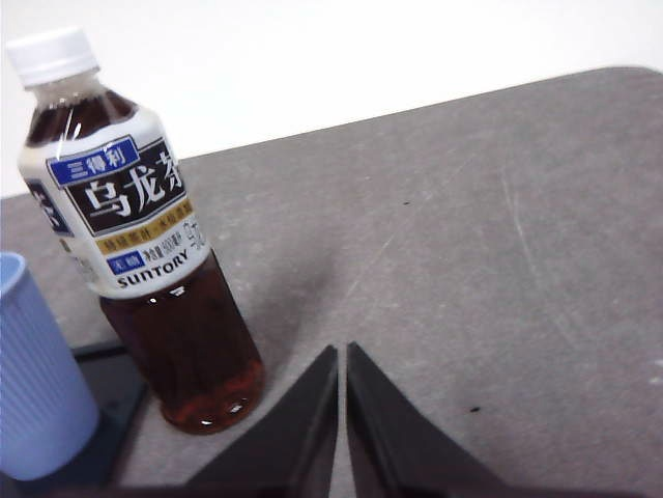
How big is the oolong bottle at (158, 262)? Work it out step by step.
True span ≈ 21.0 cm
Endpoints: (24, 38), (248, 412)
Span in pixels = √((248 − 24)² + (412 − 38)²) = 436 px
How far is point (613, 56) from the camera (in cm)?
67.2
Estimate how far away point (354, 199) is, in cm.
47.9
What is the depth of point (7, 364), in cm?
22.5
